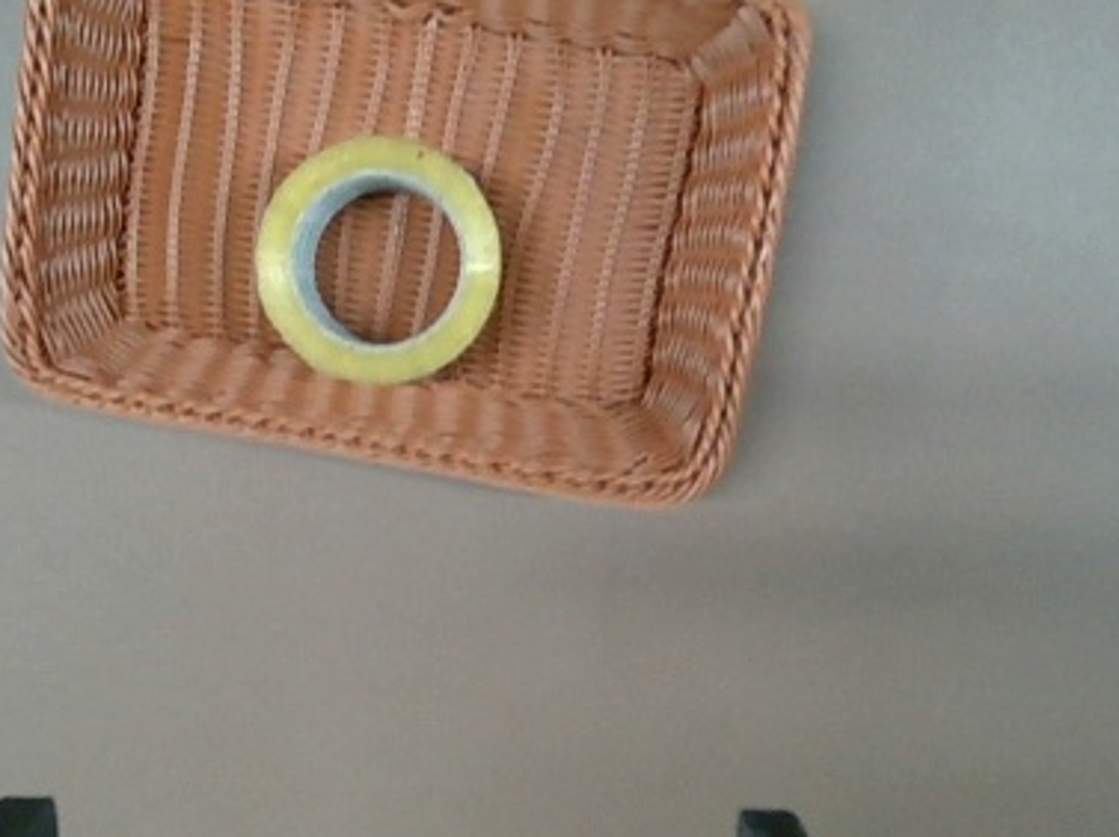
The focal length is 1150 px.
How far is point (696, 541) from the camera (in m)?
0.601
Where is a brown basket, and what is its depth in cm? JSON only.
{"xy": [230, 22], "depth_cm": 56.1}
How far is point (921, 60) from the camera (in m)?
0.558
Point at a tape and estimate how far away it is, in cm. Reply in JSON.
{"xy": [354, 170], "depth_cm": 52.3}
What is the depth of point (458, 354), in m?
0.534
